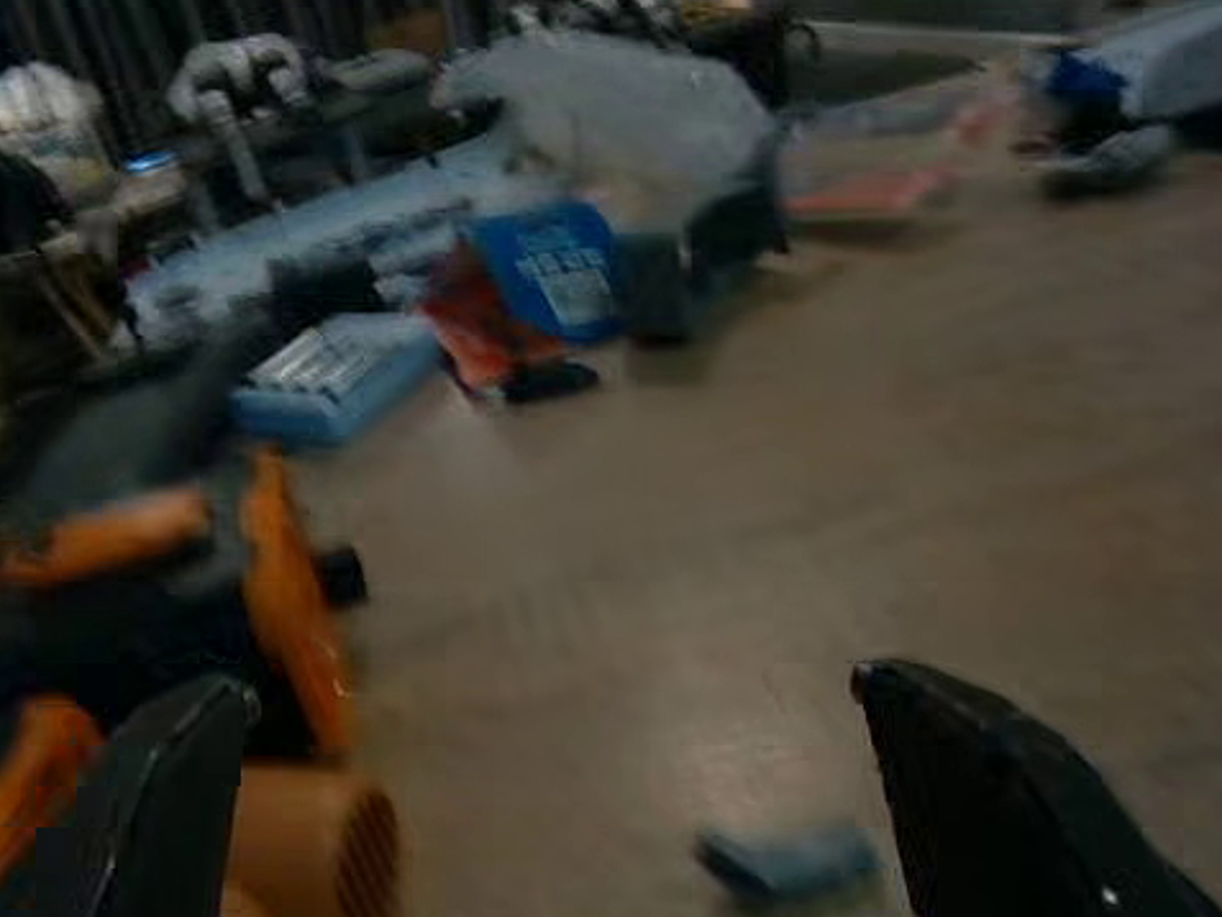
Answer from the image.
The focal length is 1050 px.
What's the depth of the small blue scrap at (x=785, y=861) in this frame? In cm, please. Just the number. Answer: 21.6
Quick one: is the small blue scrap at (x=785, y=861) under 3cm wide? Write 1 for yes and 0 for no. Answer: 1
